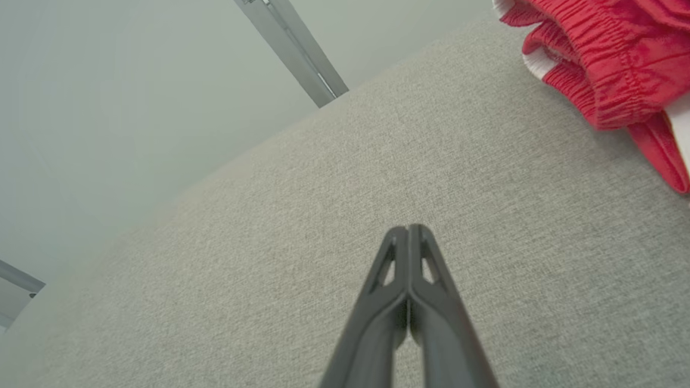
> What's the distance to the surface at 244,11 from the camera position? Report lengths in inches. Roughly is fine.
26 in
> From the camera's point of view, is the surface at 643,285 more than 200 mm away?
Nope
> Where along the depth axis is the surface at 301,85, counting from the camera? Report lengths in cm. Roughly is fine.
75 cm
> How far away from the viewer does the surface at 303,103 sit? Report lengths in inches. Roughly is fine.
30 in
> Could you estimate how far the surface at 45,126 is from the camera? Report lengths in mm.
822 mm
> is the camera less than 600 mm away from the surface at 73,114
Nope
